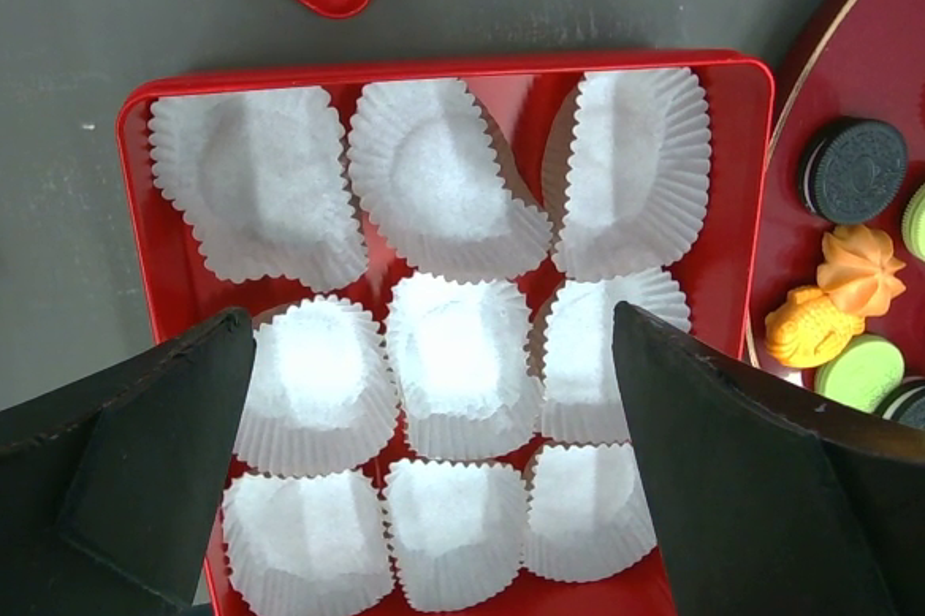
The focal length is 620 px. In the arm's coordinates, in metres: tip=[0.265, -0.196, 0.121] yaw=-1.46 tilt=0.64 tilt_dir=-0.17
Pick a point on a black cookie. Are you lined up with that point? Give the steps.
Black cookie: pixel (852, 173)
Spot straight below the gripper: (390, 240)
Offset right in the picture ≈ 0.200 m
Offset up in the picture ≈ 0.015 m
Picture right, in the arm's axes = (cos(yaw), sin(yaw)) = (cos(-1.46), sin(-1.46)) = (0.111, -0.994)
Picture up, in the arm's axes = (-sin(yaw), cos(yaw)) = (0.994, 0.111)
Move = offset right × picture right + offset up × picture up = 0.200 × (0.111, -0.994) + 0.015 × (0.994, 0.111) = (0.037, -0.197) m
Goal = tip + move = (0.265, -0.196) + (0.037, -0.197) = (0.302, -0.393) m
Distance to move = √(0.037² + (-0.197)²) = 0.200 m
Lined up (within 0.02 m)? 0.200 ≥ 0.02, so no
